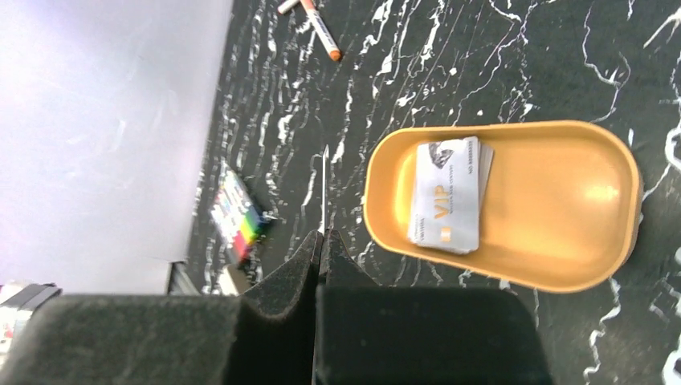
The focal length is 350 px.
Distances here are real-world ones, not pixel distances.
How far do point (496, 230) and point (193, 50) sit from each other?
25.07 inches

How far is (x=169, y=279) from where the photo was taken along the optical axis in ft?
2.544

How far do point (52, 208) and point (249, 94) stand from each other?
0.395 meters

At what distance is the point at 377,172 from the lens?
0.314 m

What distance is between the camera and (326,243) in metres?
0.122

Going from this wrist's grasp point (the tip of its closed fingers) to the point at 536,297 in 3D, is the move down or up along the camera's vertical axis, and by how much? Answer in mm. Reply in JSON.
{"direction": "down", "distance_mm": 55}

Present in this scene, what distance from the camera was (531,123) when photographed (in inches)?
9.25

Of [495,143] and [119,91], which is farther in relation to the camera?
[119,91]

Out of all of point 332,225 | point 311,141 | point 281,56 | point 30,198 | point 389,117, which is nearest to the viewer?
point 389,117

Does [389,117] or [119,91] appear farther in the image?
[119,91]

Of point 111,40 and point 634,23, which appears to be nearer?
point 634,23

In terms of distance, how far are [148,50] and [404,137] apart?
54.6cm

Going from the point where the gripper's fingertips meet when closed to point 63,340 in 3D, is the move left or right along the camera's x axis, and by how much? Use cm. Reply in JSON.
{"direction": "left", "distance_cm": 1.7}

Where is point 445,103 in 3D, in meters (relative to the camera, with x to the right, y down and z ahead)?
(0.093, -0.083, 0.311)

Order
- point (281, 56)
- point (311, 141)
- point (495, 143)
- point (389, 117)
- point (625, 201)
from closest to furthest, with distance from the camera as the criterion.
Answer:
point (625, 201) < point (495, 143) < point (389, 117) < point (311, 141) < point (281, 56)

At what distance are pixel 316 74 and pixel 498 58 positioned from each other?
0.777 feet

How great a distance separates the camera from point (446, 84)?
31.1 cm

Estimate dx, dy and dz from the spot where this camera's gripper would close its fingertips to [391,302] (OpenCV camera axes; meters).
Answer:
(0.013, -0.007, -0.116)

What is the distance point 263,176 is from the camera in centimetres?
52.3

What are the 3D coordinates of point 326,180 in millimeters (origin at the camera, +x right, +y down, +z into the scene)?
(-18, -19, 420)

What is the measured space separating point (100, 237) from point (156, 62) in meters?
0.345

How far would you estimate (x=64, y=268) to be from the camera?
63.2cm

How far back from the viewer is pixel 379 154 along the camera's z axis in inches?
12.22

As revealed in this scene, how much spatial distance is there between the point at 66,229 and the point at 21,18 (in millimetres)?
338

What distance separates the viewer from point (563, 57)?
244 mm

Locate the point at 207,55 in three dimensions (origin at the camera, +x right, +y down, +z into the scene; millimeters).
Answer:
(-261, -275, 678)

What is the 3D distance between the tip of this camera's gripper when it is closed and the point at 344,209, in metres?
0.245
